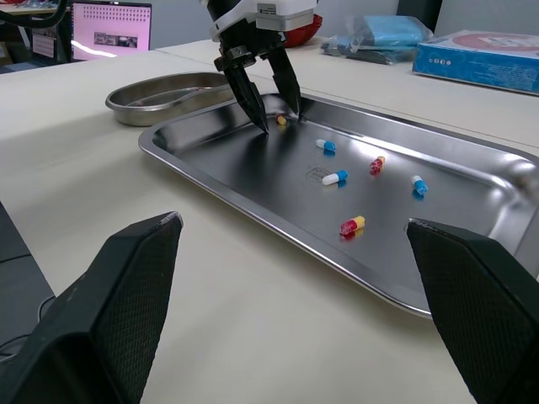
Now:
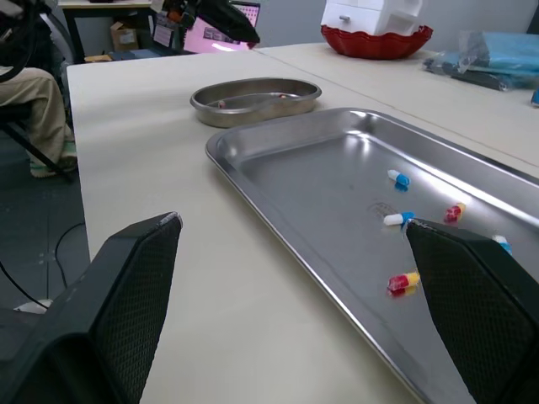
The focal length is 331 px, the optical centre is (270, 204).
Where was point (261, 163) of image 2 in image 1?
[197, 152]
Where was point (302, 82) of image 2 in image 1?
[216, 74]
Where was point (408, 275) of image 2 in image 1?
[355, 219]
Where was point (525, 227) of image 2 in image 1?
[431, 167]
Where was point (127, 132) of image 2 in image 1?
[41, 145]
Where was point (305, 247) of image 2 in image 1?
[265, 211]
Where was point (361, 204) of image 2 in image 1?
[300, 171]
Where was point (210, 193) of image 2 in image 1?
[154, 187]
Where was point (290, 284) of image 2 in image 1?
[258, 248]
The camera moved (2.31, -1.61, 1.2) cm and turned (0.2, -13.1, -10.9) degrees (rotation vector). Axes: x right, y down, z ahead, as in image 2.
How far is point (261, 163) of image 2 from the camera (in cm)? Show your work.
In image 1: (197, 152)
Lens distortion: small
Without the rotation = (197, 152) rotated by (-0.2, 13.1, 10.9) degrees = (284, 149)
Shift in x = 284 - 261 = 23 px
Pixels from centre = 284 - 270 = 14 px
Depth = (focal length · move right - pixels from centre · move ahead) / shift = (331 · 2.31 - 14 · 1.2) / 23 = (764.61 - 16.8) / 23 = 747.81 / 23 = 32.5 cm
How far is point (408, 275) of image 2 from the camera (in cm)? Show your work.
In image 1: (355, 219)
Lens distortion: small
Without the rotation = (355, 219) rotated by (-0.2, 13.1, 10.9) degrees = (437, 246)
Shift in x = 437 - 408 = 29 px
Pixels from centre = 437 - 270 = 167 px
Depth = (focal length · move right - pixels from centre · move ahead) / shift = (331 · 2.31 - 167 · 1.2) / 29 = (764.61 - 200.4) / 29 = 564.21 / 29 = 19.5 cm
